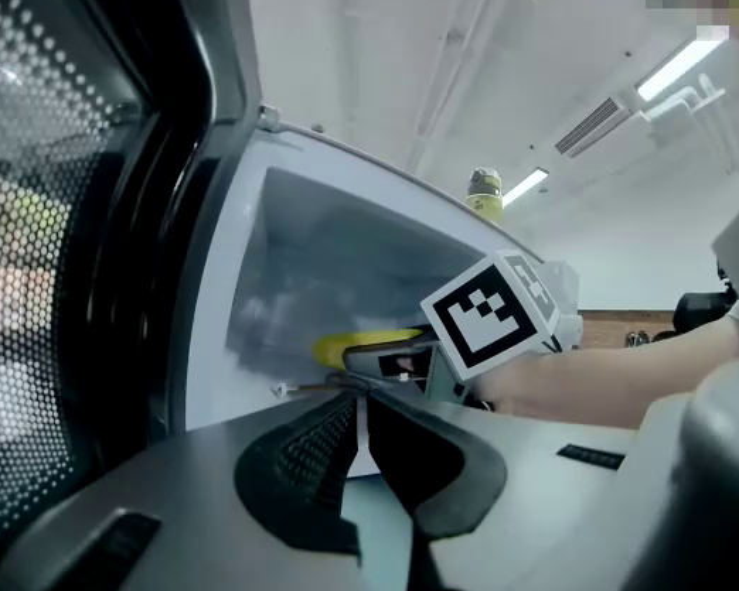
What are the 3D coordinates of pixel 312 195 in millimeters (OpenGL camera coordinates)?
(-40, 70, -138)

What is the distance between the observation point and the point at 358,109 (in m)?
2.511

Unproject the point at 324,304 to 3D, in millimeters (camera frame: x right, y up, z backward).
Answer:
(-87, -18, -412)

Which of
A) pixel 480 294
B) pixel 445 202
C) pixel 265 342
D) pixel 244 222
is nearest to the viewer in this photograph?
pixel 244 222

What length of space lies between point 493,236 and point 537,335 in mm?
113

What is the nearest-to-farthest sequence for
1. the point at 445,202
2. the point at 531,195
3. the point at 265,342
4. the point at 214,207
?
1. the point at 214,207
2. the point at 445,202
3. the point at 265,342
4. the point at 531,195

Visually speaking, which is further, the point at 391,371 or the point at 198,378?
the point at 391,371

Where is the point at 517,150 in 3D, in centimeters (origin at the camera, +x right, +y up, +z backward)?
(216.7, 207.2, -239.2)

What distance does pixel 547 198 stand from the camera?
293.1 centimetres

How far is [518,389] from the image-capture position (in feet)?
0.436

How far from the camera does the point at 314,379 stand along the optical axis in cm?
26.5

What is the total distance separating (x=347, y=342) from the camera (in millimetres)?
248

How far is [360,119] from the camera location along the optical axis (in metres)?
2.705

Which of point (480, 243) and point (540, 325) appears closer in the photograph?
point (540, 325)

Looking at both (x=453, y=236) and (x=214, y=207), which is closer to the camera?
(x=214, y=207)

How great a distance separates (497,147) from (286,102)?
3.249 m

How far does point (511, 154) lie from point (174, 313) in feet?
12.822

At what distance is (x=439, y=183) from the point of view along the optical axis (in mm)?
3839

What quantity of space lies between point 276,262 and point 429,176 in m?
4.243

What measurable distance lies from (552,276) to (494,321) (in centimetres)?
18.5

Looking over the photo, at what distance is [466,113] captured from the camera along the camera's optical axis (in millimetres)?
2131

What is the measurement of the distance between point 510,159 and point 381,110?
2063mm

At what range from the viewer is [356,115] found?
2.624 meters
